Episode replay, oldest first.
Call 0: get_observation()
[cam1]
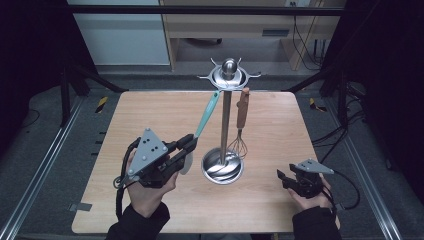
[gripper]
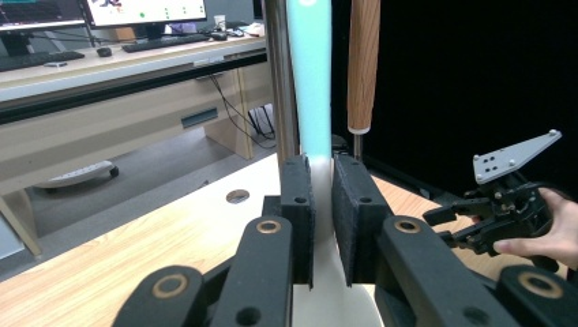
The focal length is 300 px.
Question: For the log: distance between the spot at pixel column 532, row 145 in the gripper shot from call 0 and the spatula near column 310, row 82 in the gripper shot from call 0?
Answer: 324 mm.

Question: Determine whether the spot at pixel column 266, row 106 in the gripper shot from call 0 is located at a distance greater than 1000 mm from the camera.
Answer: Yes.

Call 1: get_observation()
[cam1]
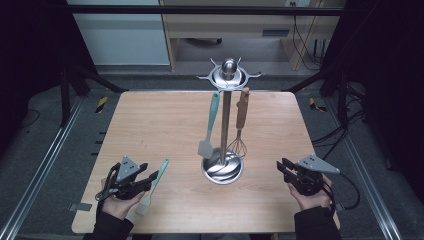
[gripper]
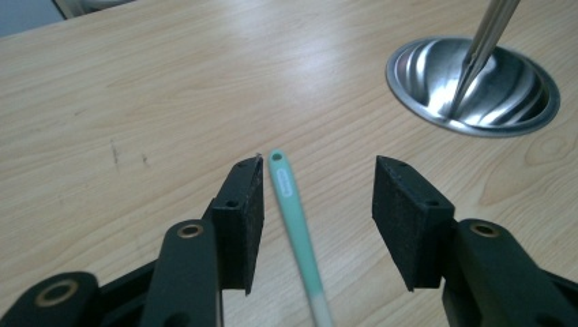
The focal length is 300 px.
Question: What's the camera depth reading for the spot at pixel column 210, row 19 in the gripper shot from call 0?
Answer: 1852 mm.

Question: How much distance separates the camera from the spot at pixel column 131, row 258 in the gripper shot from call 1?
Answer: 185 mm.

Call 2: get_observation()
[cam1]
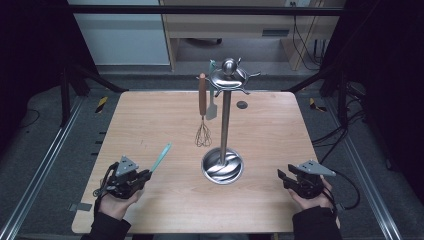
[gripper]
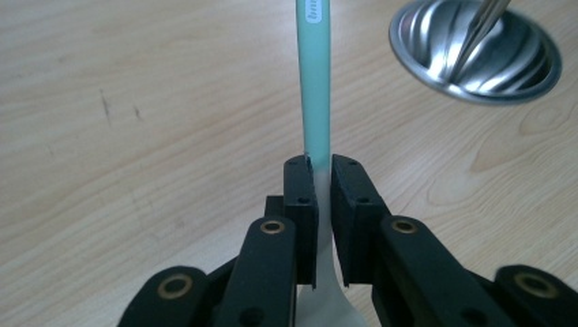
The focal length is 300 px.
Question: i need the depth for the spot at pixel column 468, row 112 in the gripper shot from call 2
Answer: 226 mm.

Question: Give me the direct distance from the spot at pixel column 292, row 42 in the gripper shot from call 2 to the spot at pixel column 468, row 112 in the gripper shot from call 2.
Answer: 156 mm.

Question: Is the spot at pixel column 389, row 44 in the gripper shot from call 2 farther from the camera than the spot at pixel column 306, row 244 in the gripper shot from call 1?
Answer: Yes.

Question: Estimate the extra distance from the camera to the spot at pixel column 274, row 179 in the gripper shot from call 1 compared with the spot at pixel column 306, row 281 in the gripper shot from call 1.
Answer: 42 mm.

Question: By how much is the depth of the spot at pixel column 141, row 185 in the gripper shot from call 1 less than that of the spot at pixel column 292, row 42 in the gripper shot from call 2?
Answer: 47 mm.

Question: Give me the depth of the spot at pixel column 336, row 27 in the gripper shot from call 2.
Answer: 276 mm.

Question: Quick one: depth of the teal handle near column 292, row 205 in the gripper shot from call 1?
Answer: 195 mm.

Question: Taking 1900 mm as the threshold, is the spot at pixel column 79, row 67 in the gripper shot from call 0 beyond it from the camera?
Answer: No.

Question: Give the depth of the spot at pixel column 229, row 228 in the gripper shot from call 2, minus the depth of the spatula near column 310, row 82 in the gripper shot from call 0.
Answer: 79 mm.

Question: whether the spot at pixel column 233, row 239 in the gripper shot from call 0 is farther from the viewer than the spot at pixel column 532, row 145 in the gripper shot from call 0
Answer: Yes.

